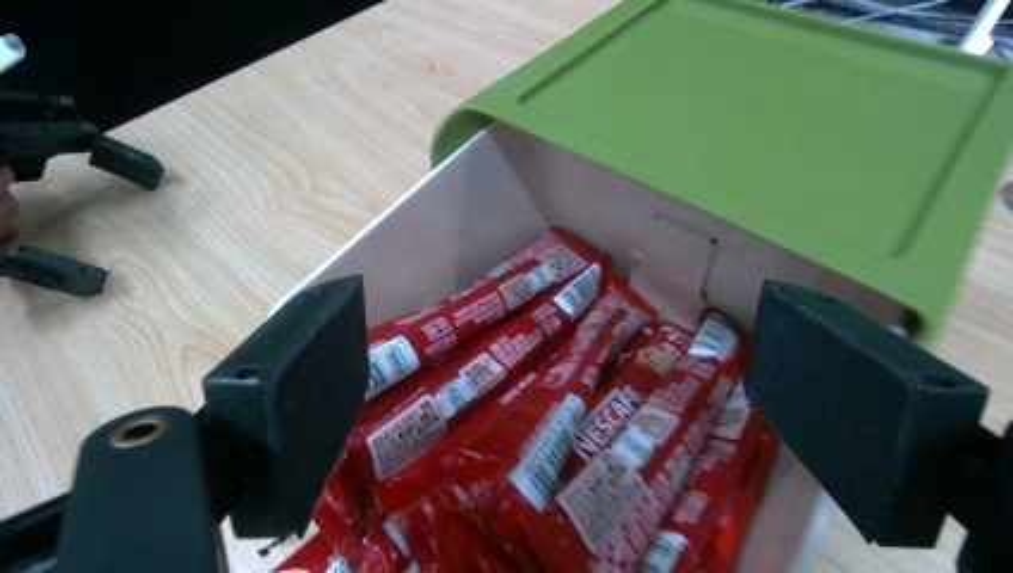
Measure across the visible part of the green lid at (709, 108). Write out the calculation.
True span: about 13.7 cm
Opposite edges: (549, 52), (986, 206)
Span in the image = sqrt((986 - 549)^2 + (206 - 52)^2) = 463 px
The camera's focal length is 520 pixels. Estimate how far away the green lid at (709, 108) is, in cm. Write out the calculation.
Distance = focal length * true span / span in the image = 520 * 13.7 / 463 = 15.4 cm
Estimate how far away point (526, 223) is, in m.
0.227
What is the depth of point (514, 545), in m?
0.118
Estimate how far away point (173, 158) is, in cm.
38.7
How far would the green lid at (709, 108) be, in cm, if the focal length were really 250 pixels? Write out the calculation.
Distance = focal length * true span / span in the image = 250 * 13.7 / 463 = 7.4 cm
